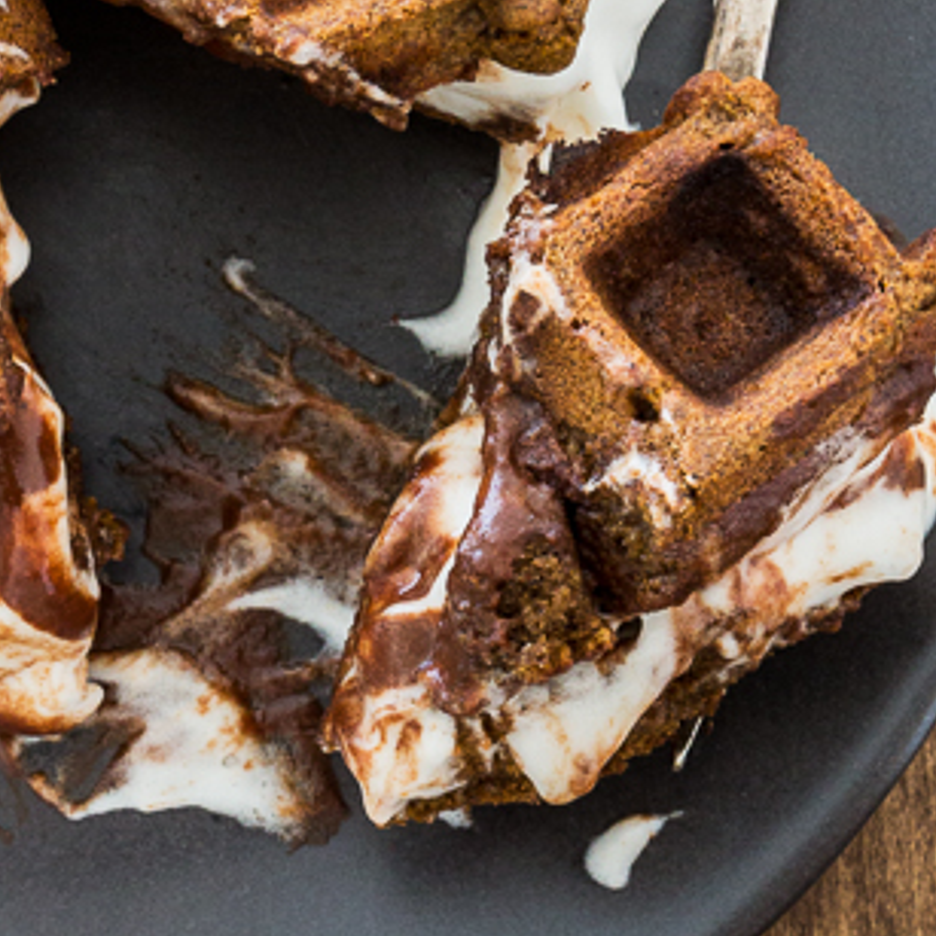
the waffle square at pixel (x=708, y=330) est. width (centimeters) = 4
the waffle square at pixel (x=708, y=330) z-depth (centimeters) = 29
